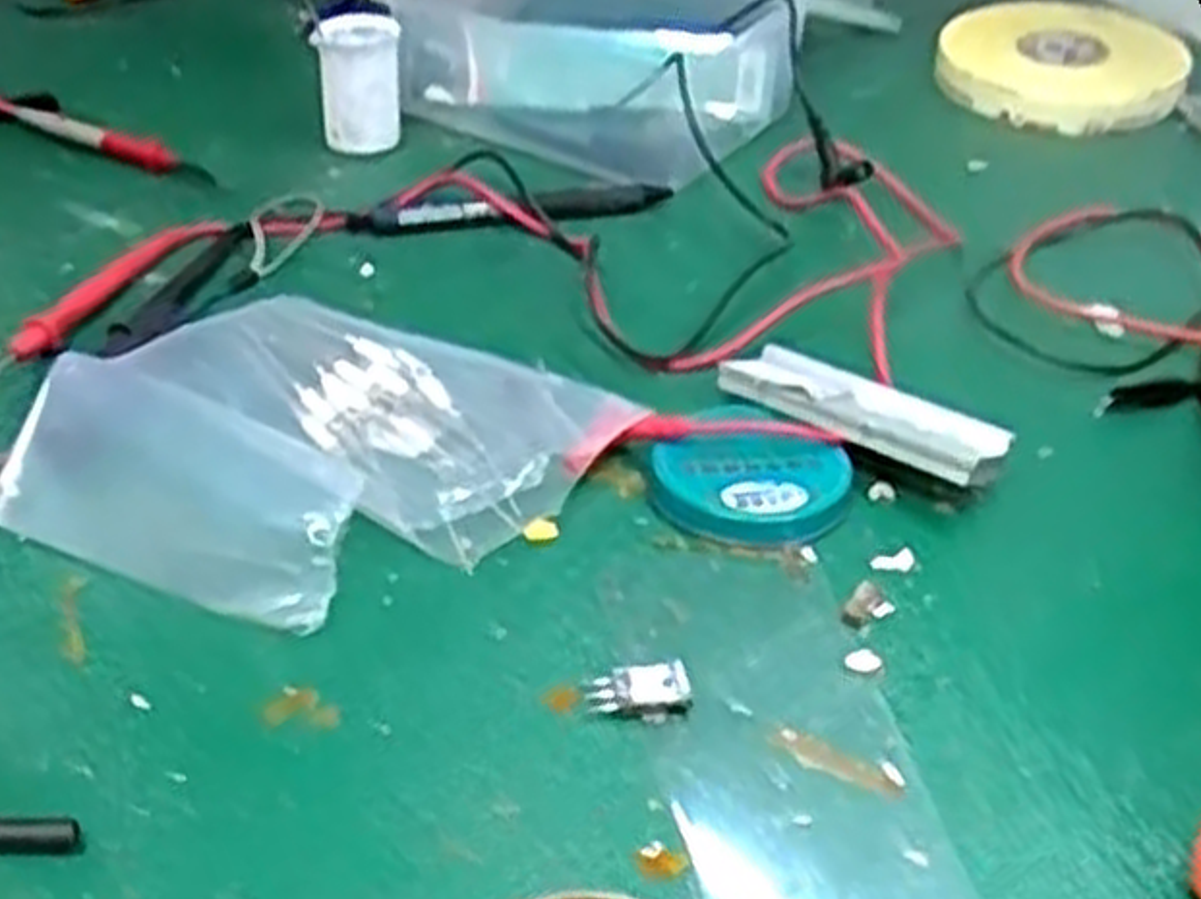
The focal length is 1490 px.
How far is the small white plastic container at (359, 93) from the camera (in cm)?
68.3
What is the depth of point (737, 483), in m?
0.480
